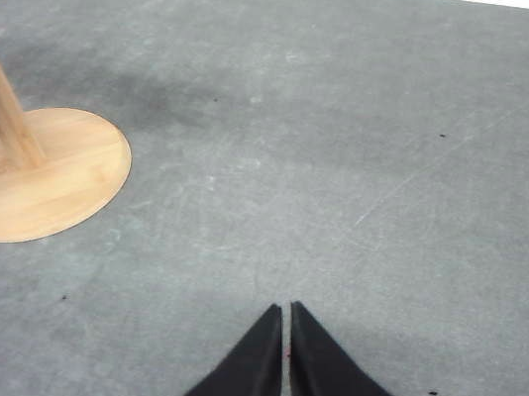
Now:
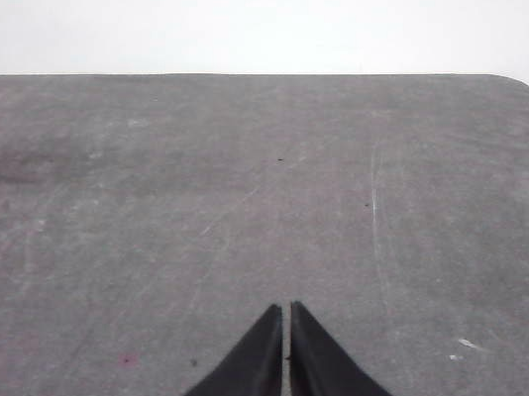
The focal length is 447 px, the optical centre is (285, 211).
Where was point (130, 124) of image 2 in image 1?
[288, 58]
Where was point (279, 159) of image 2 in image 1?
[442, 135]
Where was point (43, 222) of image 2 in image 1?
[213, 179]
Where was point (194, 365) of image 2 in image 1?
hidden
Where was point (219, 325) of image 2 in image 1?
[369, 338]
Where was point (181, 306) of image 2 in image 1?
[335, 308]
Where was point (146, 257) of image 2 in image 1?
[304, 242]
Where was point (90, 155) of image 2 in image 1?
[251, 99]
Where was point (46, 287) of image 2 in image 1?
[219, 258]
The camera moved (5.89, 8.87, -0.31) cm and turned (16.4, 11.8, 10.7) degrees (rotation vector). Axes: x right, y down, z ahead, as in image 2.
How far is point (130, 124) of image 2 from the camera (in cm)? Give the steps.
Match in image 1: (288, 58)
Lens distortion: small
With the camera's turn undone = (288, 58) rotated by (-16.4, -11.8, -10.7) degrees = (181, 200)
Shift in y = 200 - 124 = 76 px
Pixels from centre = 200 - 211 = -11 px
Depth = (focal length × move down - pixels from centre × move ahead) / shift = (447 × 8.87 - (-11) × (-0.31)) / 76 = (3964.89 - 3.41) / 76 = 3961.48 / 76 = 52.1 cm
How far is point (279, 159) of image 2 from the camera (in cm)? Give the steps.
Match in image 1: (442, 135)
Lens distortion: small
With the camera's turn undone = (442, 135) rotated by (-16.4, -11.8, -10.7) degrees = (339, 246)
Shift in y = 246 - 159 = 87 px
Pixels from centre = 246 - 211 = 35 px
Depth = (focal length × move down - pixels from centre × move ahead) / shift = (447 × 8.87 - 35 × (-0.31)) / 87 = (3964.89 - (-10.85)) / 87 = 3975.74 / 87 = 45.7 cm
